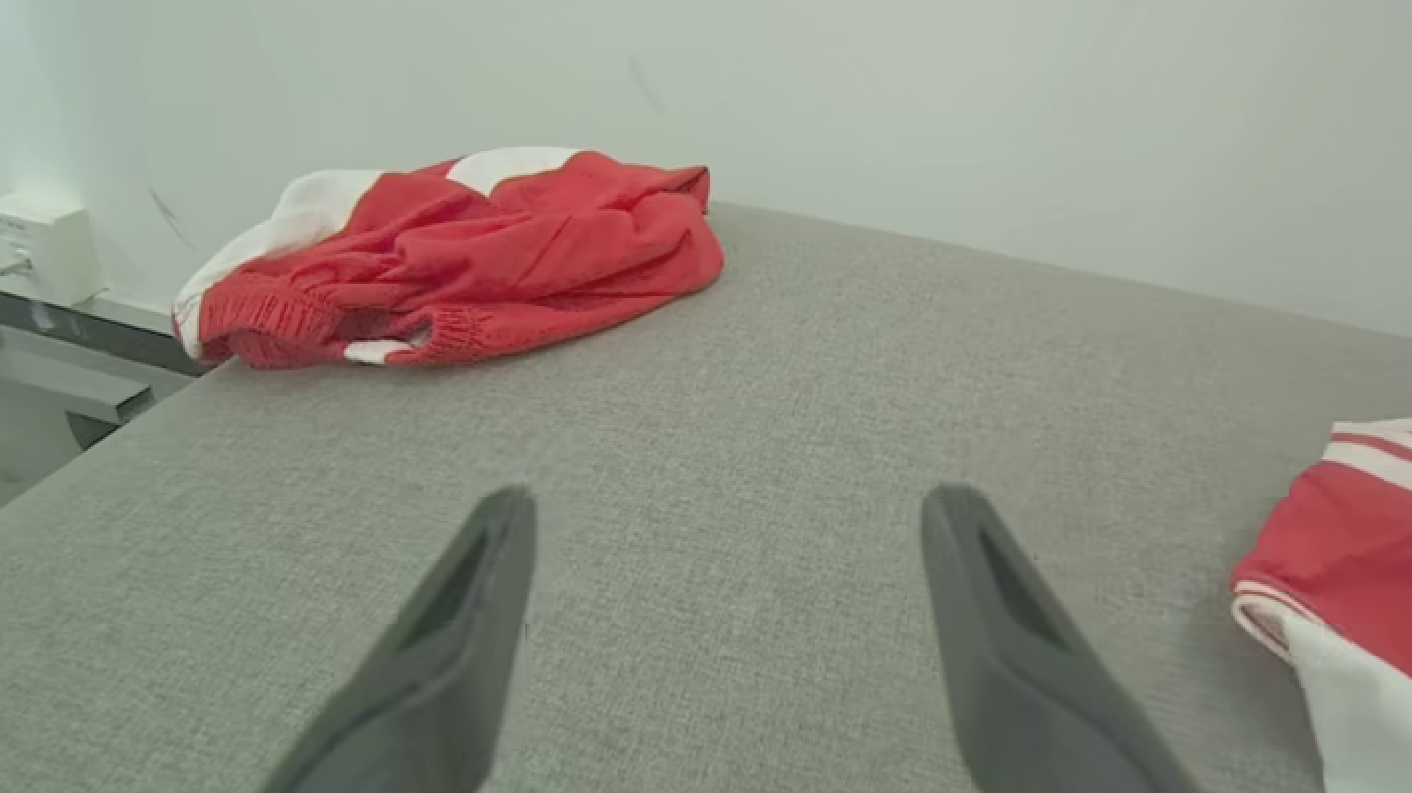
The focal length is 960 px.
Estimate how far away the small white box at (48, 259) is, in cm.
84.7
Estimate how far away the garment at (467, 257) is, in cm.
36.9
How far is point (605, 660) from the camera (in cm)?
24.1
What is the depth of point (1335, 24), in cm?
53.9
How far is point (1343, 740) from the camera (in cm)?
21.4
